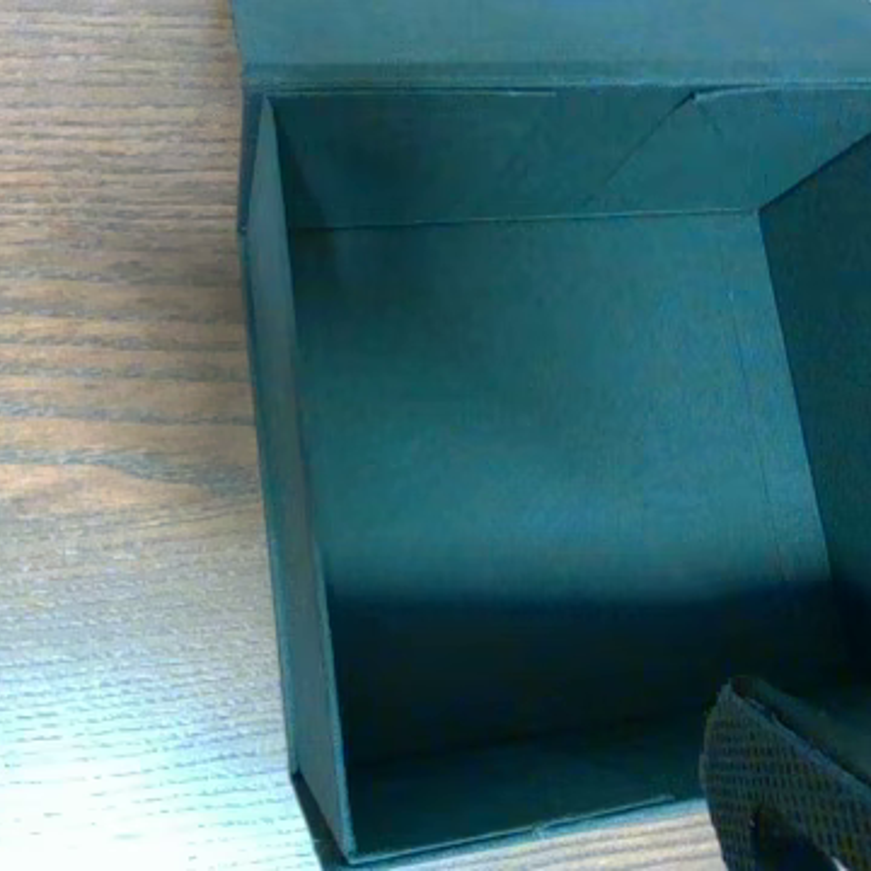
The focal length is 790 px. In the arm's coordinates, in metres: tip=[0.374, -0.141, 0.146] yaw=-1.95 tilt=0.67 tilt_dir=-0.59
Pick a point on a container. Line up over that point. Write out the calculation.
Container: pixel (528, 460)
Where the gripper would land: (251, 641)
Error right in the picture ≈ 0.091 m
Error up in the picture ≈ 0.060 m
Picture right, in the arm's axes = (cos(yaw), sin(yaw)) = (cos(-1.95), sin(-1.95)) = (-0.370, -0.929)
Picture up, in the arm's axes = (-sin(yaw), cos(yaw)) = (0.929, -0.370)
Move = error right × picture right + error up × picture up = 0.091 × (-0.370, -0.929) + 0.060 × (0.929, -0.370) = (0.022, -0.107) m
Goal = tip + move = (0.374, -0.141) + (0.022, -0.107) = (0.396, -0.248) m
Distance to move = √(0.022² + (-0.107)²) = 0.109 m
Already lined up (within 0.02 m)? 0.109 ≥ 0.02, so no
